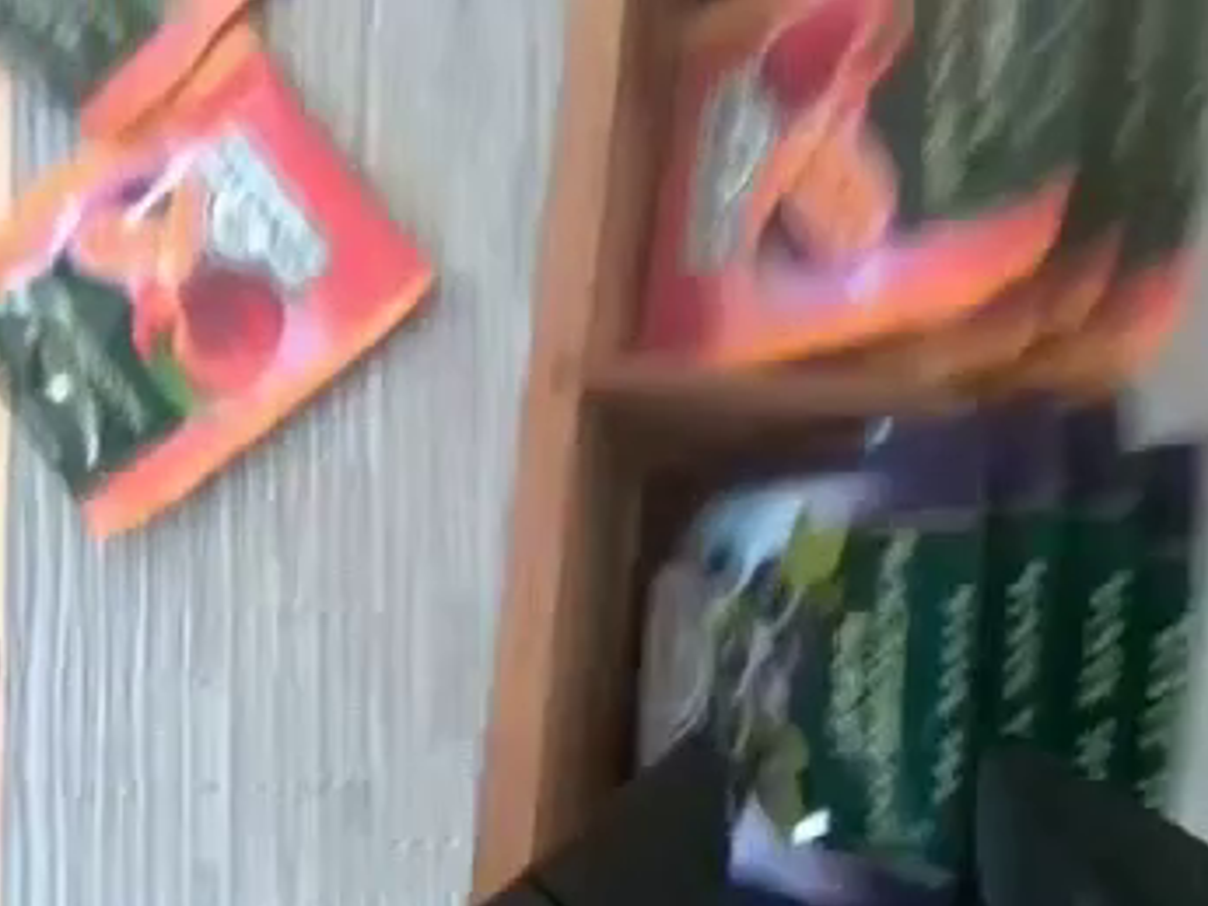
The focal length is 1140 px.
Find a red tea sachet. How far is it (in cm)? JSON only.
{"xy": [197, 274], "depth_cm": 19.9}
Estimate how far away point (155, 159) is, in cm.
20.2
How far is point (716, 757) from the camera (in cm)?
10.0
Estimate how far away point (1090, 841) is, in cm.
8.2
